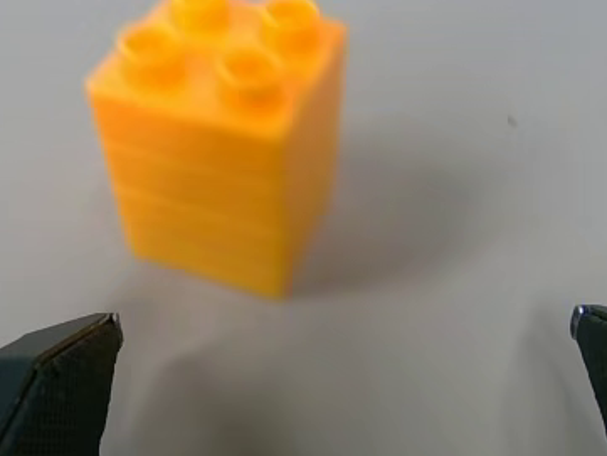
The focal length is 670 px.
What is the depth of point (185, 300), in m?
0.123
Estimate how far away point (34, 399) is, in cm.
6.8
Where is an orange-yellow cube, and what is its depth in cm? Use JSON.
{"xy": [216, 93], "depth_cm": 9.7}
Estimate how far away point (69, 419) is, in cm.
7.8
